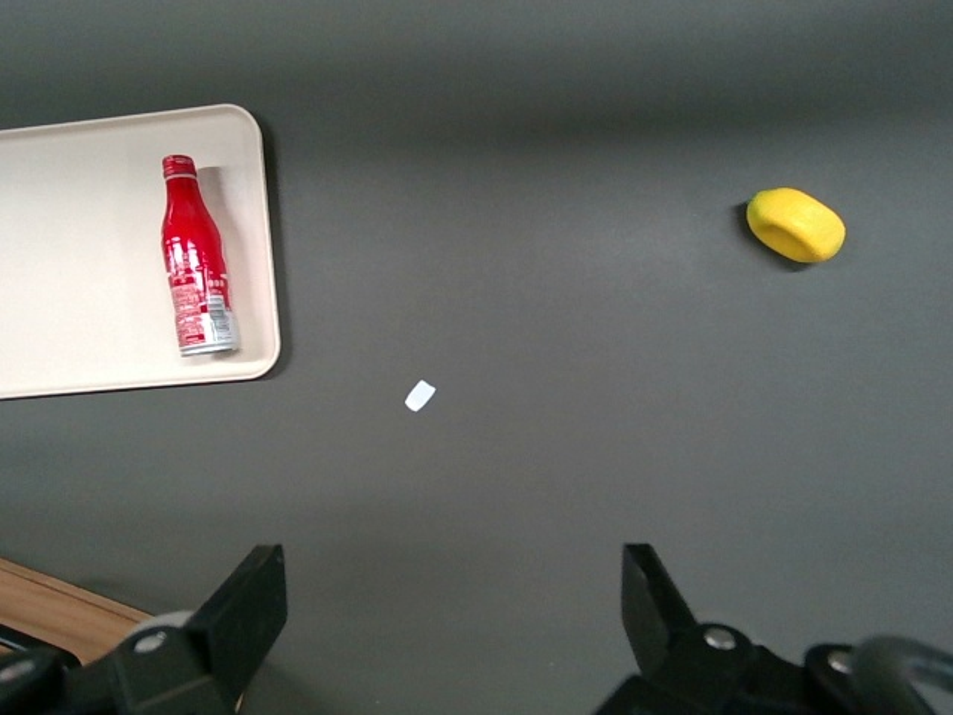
Give me a length estimate for the bottle. Give it in centimetres. A rough figure will do. 19
i need the depth for the tray
Give it in centimetres. A rough figure will do. 58
What's the camera depth reading for the bottle, in centimetres? A rough figure will do. 53
